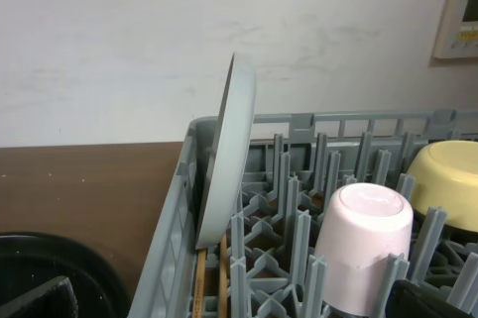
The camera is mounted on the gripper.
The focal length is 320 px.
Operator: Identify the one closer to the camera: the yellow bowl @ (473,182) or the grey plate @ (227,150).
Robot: the grey plate
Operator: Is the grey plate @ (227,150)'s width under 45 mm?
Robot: yes
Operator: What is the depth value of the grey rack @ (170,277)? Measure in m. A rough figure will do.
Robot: 0.23 m
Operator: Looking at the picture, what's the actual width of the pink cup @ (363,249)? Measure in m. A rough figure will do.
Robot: 0.05 m
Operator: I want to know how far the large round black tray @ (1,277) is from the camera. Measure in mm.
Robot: 330 mm
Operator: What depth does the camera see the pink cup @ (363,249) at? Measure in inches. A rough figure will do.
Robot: 9 in
